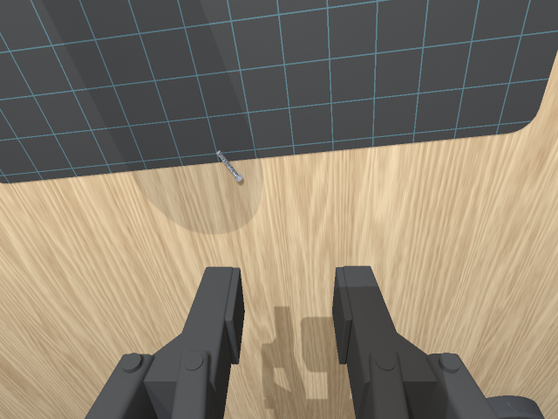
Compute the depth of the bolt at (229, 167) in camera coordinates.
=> 23 cm
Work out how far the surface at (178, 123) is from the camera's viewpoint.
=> 21 cm
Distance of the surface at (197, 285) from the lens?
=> 30 cm
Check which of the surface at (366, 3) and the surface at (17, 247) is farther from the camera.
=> the surface at (17, 247)
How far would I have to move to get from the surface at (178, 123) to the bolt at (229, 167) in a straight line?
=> 4 cm
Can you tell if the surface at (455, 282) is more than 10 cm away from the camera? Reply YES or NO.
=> YES
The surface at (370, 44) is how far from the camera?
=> 19 cm
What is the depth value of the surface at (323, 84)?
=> 20 cm
